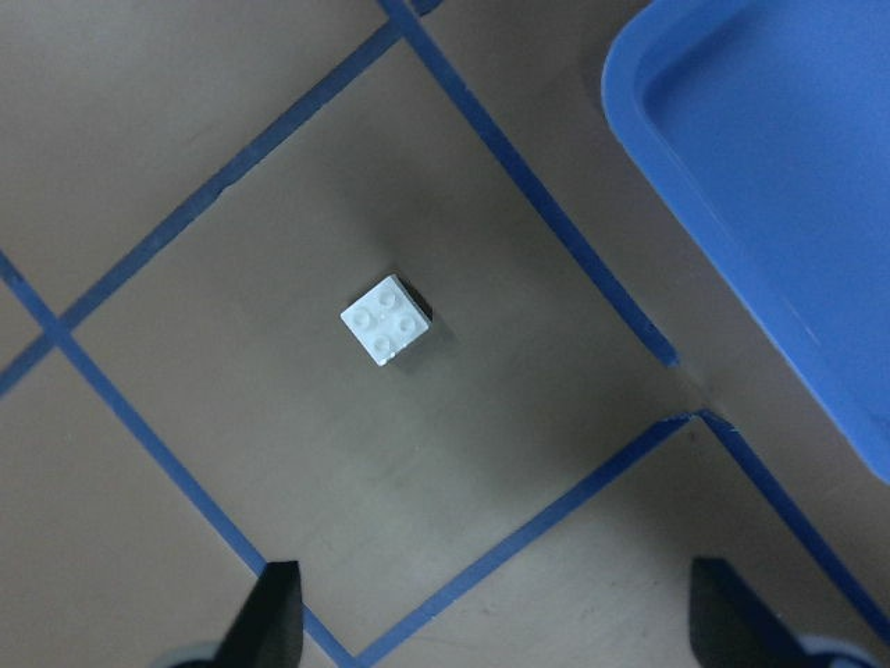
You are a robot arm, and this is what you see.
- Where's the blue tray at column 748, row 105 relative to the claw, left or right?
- right
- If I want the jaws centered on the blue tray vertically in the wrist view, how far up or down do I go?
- 145 mm up
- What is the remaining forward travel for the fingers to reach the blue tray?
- roughly 135 mm
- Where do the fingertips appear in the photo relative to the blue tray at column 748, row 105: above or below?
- below
